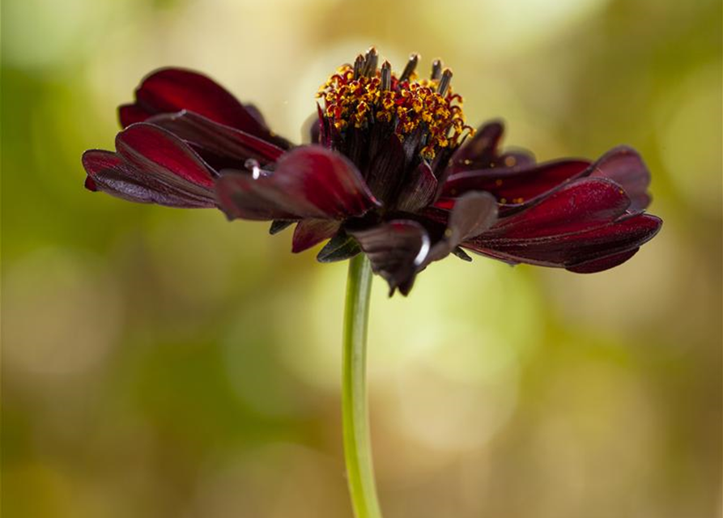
The camera is separated from the maroon petal at (575, 246) by 10.3 cm.
In camera coordinates, the velvety petal at (571, 228) has a depth of 10.2 cm.
At its longest, the chocolate cosmos flower at (378, 174) measures roughly 4.5 cm.
